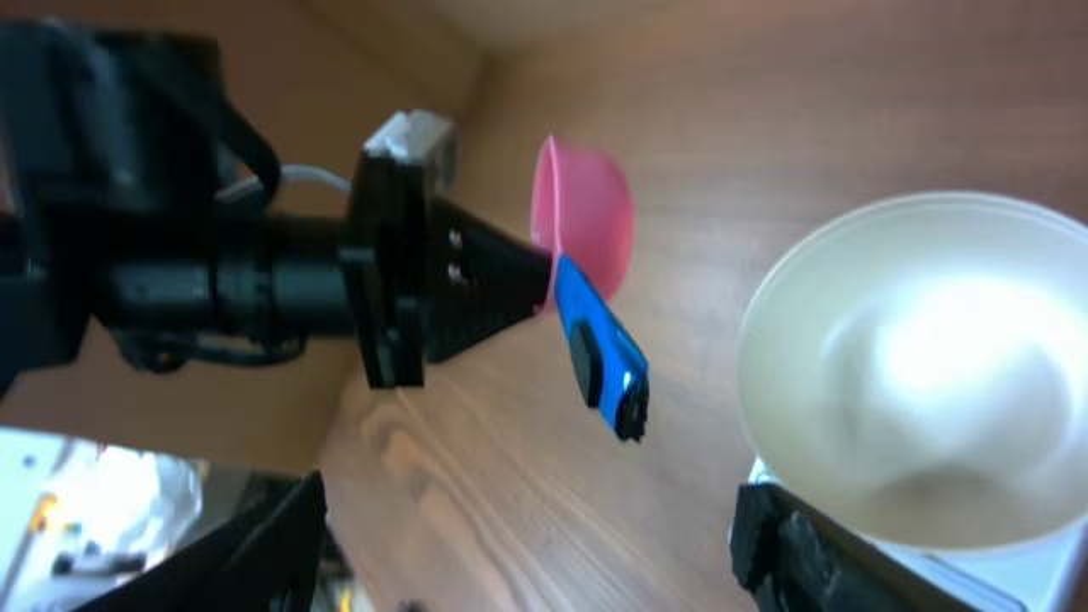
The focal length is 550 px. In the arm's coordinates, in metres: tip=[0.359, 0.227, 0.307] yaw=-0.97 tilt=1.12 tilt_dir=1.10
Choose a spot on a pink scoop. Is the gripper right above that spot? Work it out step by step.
Pink scoop: pixel (583, 209)
Spot straight below the gripper: (954, 566)
Offset right in the image ~ -0.035 m
Offset up in the image ~ 0.114 m
Image right, in the arm's axes = (cos(yaw), sin(yaw)) = (cos(-0.97), sin(-0.97)) = (0.565, -0.825)
Image up, in the arm's axes = (-sin(yaw), cos(yaw)) = (0.825, 0.565)
Move = offset right * image right + offset up * image up = -0.035 * (0.565, -0.825) + 0.114 * (0.825, 0.565) = (0.074, 0.093) m
Target = tip + move = (0.359, 0.227) + (0.074, 0.093) = (0.433, 0.320) m
Distance to move = sqrt(0.074**2 + 0.093**2) = 0.119 m
Lined up (within 0.02 m)? 0.119 >= 0.02, so no
